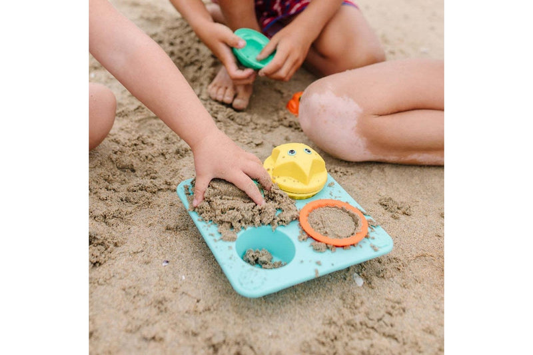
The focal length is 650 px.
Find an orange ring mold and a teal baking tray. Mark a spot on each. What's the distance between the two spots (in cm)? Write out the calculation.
Orange ring mold: pixel (327, 238), depth ≈ 70.9 cm
Teal baking tray: pixel (284, 248), depth ≈ 72.9 cm
Gap across the image ≈ 4.7 cm
Depth gap = 72.9 − 70.9 = 2.0 cm
Distance = √(gap across the image² + depth gap²) = √(4.7² + 2.0²) = 5.1 cm
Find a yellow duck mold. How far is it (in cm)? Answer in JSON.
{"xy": [297, 170], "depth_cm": 76.9}
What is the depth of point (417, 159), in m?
0.93
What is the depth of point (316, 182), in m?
0.77
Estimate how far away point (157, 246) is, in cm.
74.4
